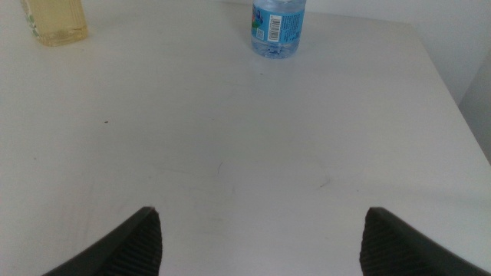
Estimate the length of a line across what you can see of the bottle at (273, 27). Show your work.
Actual span ≈ 6.5 cm
Edge pixels: (251, 27), (301, 29)
Span in pixels = √((301 − 251)² + (29 − 27)²) = 50 px
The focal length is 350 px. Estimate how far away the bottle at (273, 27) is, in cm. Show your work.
Depth = focal length × actual span ÷ span in pixels = 350 × 6.5 ÷ 50 = 45.5 cm
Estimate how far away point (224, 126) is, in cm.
35.3
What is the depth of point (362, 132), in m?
0.364
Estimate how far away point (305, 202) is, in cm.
28.9
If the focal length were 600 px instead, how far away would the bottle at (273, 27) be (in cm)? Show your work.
Depth = focal length × actual span ÷ span in pixels = 600 × 6.5 ÷ 50 = 78.0 cm
